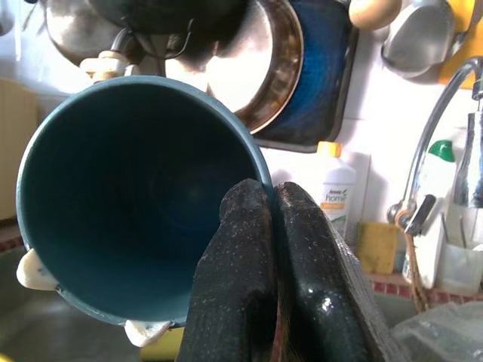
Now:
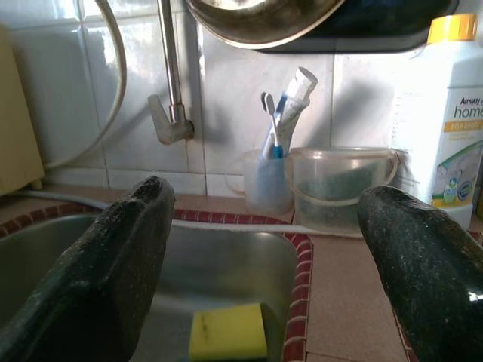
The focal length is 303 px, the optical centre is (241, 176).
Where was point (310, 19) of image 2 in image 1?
[249, 128]
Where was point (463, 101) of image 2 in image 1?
[331, 191]
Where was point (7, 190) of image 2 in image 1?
[8, 215]
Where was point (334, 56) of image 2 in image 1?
[267, 150]
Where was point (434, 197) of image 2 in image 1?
hidden
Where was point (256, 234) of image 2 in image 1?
hidden
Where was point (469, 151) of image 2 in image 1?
[337, 222]
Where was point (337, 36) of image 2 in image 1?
[267, 140]
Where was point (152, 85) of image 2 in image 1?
hidden
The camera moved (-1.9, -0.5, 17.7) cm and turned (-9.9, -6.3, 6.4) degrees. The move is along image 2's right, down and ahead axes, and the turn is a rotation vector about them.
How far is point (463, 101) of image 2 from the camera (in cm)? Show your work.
Match in image 1: (331, 191)
Lens distortion: small
Without the rotation = (331, 191) rotated by (9.9, 6.3, -6.4) degrees = (368, 125)
Disparity in x = 368 − 463 = -95 px
Pixels from centre = 368 − 241 = 127 px
Depth = (focal length × move right − pixels from centre × move ahead) / disparity = (303 × (-1.9) − 127 × 17.7) / (-95) = (-575.7 − 2247.9) / (-95) = -2823.6 / (-95) = 29.7 cm
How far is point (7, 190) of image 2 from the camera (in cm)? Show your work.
Match in image 1: (8, 215)
Lens distortion: small
Without the rotation = (8, 215) rotated by (9.9, 6.3, -6.4) degrees = (62, 183)
Disparity in x = 62 − 7 = 55 px
Pixels from centre = 62 − 241 = -179 px
Depth = (focal length × move right − pixels from centre × move ahead) / disparity = (303 × (-1.9) − (-179) × 17.7) / 55 = (-575.7 − (-3168.3)) / 55 = 2592.6 / 55 = 47.1 cm
